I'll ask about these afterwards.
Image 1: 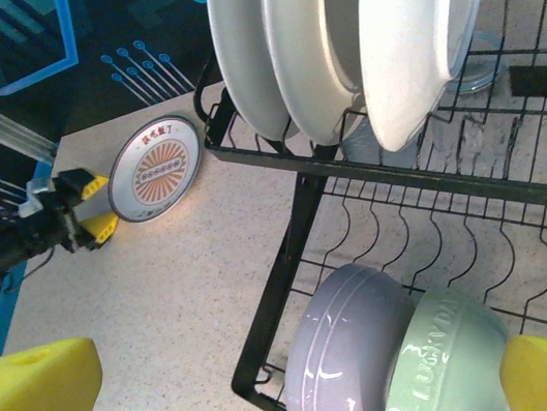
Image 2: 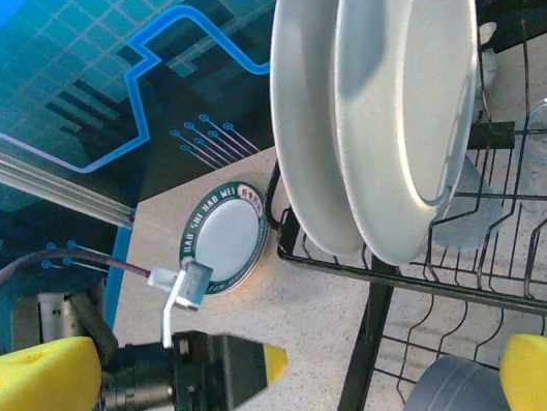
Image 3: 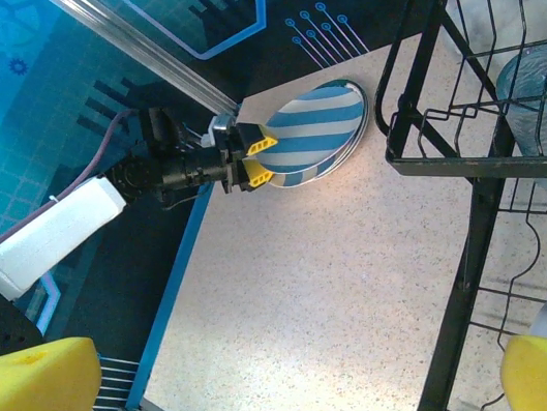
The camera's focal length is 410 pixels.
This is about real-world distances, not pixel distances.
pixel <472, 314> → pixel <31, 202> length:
755 mm
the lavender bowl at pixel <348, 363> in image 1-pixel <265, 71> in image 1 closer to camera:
Pixel <265, 71> in image 1
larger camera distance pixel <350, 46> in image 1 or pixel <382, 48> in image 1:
Pixel <350, 46> in image 1
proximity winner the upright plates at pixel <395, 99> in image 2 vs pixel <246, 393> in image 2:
The upright plates at pixel <395, 99> in image 2
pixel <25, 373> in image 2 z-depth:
75 mm
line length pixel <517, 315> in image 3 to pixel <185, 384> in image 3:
565 mm
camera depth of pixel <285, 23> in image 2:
166 mm
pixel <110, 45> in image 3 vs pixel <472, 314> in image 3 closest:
Pixel <472, 314> in image 3
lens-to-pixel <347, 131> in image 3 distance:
648 mm
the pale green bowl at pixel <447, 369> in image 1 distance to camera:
254 mm
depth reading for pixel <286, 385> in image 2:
537 mm
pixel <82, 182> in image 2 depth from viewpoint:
891 mm
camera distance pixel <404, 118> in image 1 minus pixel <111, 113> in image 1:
-619 mm
